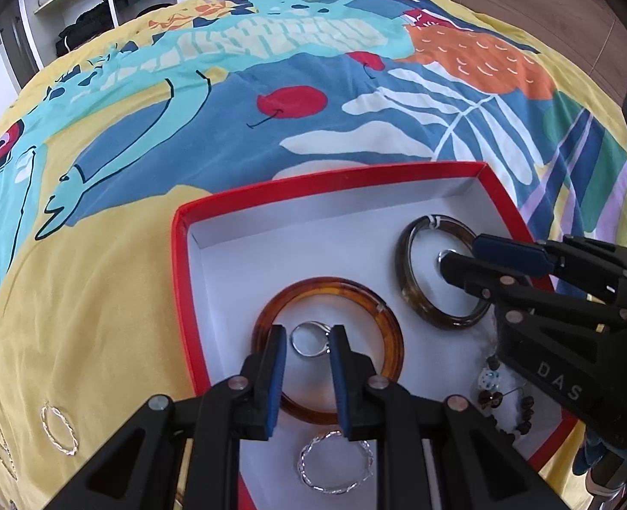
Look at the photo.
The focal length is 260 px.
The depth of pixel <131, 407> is 101 mm.
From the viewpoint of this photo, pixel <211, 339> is 116 mm away.
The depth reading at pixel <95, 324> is 114 mm.
